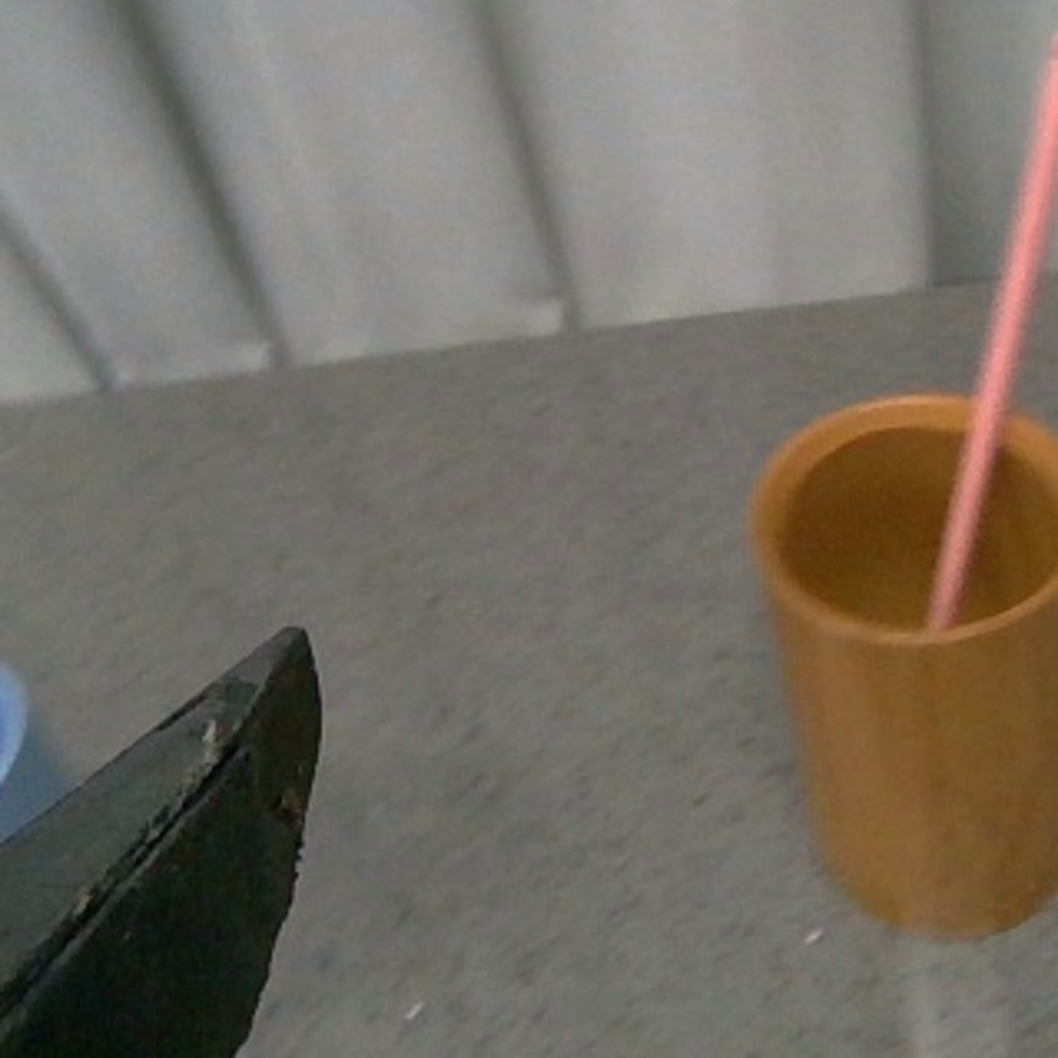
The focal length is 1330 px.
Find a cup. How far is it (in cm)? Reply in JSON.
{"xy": [946, 741], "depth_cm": 30.1}
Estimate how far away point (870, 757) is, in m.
0.313
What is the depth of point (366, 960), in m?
0.379
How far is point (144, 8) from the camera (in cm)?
53.6
